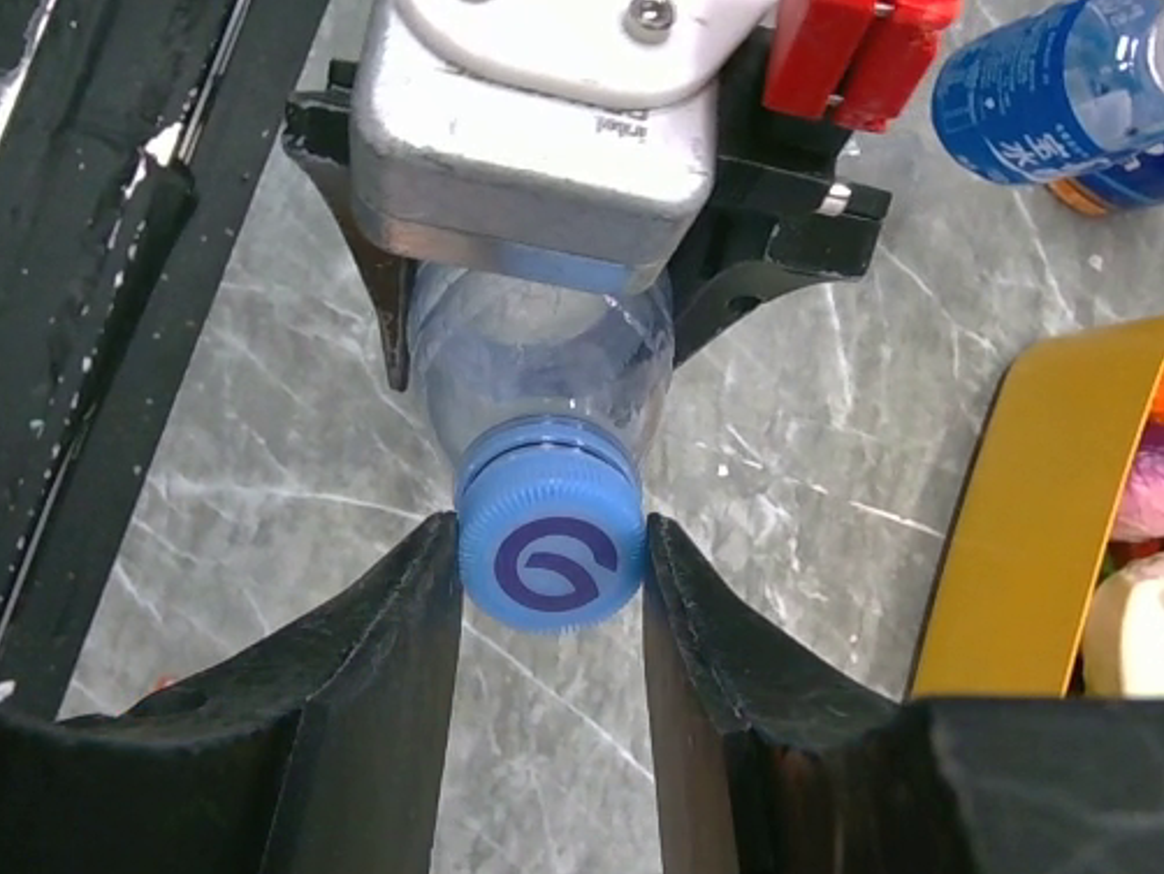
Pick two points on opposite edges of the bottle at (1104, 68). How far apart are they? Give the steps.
Physical size ≈ 5.6 cm
Endpoints: (1078, 2), (1136, 151)
Size in pixels = √((1136 - 1078)² + (151 - 2)²) = 160 px
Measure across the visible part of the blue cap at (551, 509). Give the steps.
Physical size ≈ 3.6 cm
Endpoints: (551, 420), (551, 631)
Size in pixels = 631 - 420 = 211 px
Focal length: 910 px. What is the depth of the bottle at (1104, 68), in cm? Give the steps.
Distance from the camera = focal length · physical size / size in pixels = 910 · 5.6 / 160 = 31.9 cm
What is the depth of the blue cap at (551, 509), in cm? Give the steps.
Distance from the camera = focal length · physical size / size in pixels = 910 · 3.6 / 211 = 15.5 cm
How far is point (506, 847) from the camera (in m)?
0.446
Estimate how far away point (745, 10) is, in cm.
10.8
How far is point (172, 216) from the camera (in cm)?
39.5
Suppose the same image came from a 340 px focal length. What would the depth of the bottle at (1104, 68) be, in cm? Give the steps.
Distance from the camera = focal length · physical size / size in pixels = 340 · 5.6 / 160 = 11.9 cm
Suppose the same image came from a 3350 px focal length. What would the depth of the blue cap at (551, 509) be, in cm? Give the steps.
Distance from the camera = focal length · physical size / size in pixels = 3350 · 3.6 / 211 = 57.2 cm
